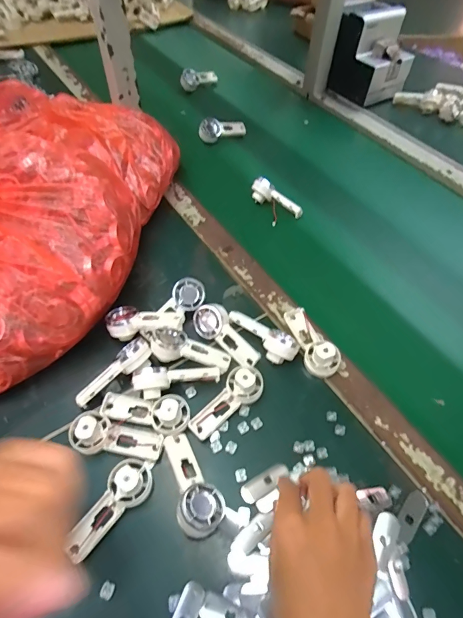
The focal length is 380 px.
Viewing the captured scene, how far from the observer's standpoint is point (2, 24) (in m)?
0.960

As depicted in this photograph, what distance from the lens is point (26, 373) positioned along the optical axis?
1.343 feet

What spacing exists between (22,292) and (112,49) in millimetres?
400

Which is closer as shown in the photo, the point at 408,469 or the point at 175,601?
the point at 175,601

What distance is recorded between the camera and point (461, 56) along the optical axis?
6.112ft

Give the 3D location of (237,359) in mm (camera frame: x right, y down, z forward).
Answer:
(7, 59, 437)

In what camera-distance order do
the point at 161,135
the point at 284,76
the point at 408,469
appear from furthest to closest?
the point at 284,76
the point at 161,135
the point at 408,469

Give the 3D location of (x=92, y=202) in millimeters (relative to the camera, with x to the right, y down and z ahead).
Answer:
(-159, -122, 435)

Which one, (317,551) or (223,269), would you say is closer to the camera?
(317,551)

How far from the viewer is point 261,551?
0.336 metres

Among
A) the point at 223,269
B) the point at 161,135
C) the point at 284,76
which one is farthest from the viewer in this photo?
the point at 284,76

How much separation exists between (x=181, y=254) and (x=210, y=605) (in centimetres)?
40.1

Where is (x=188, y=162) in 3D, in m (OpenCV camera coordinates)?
(-0.083, -0.283, 0.731)

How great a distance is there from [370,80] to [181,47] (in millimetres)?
636

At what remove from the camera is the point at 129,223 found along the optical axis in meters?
0.473

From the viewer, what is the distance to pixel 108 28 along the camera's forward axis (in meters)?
0.530

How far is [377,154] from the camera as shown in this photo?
29.37 inches

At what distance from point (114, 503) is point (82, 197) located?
1.063 ft

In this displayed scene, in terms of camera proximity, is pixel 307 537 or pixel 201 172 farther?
pixel 201 172

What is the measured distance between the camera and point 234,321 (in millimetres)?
459

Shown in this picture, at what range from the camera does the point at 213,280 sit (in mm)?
517

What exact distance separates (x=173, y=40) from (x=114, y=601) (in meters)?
1.268

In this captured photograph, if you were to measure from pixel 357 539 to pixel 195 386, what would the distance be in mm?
216
